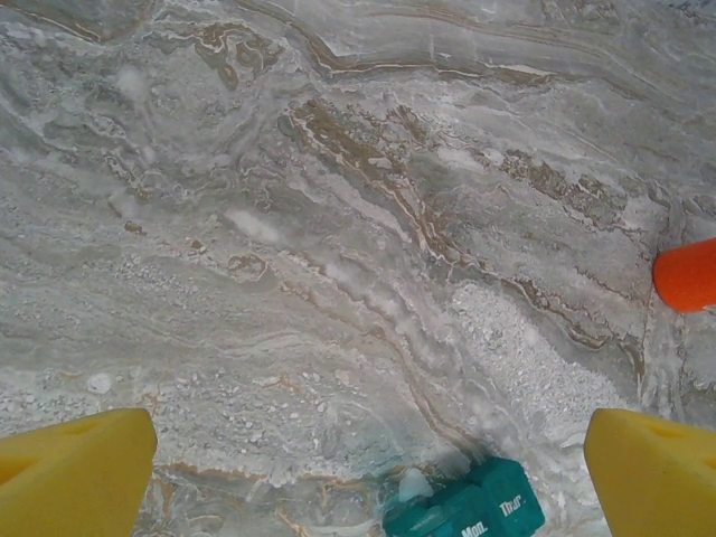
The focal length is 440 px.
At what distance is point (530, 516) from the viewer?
0.811 ft

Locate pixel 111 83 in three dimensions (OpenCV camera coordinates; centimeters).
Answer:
(-14.7, -10.9, 25.4)

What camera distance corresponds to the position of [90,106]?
247 millimetres

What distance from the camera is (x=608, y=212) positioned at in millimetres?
355

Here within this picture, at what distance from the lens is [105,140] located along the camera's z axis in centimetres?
24.6

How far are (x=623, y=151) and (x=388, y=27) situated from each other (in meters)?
0.228

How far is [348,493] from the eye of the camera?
0.797 ft

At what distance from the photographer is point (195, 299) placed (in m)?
0.242

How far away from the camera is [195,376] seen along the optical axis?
0.232 m

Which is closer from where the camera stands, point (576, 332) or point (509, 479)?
point (509, 479)

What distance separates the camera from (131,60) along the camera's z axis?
261 mm

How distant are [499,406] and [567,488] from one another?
0.072 meters

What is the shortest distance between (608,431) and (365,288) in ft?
0.647

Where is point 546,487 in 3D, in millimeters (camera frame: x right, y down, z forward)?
(118, 141, 281)

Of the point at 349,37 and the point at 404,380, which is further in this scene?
the point at 349,37

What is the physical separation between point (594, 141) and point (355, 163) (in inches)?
8.64

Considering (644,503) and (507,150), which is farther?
(507,150)
